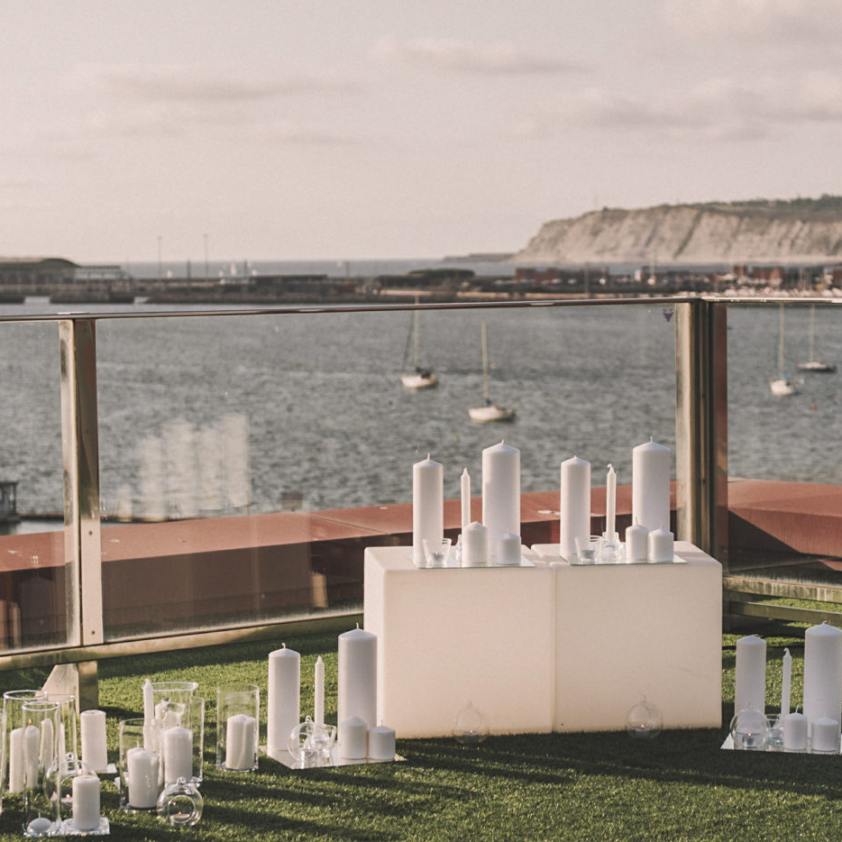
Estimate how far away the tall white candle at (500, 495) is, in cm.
497.3
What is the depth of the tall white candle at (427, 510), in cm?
499.2
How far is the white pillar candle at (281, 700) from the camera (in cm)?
459.8
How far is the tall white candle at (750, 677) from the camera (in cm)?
484.8
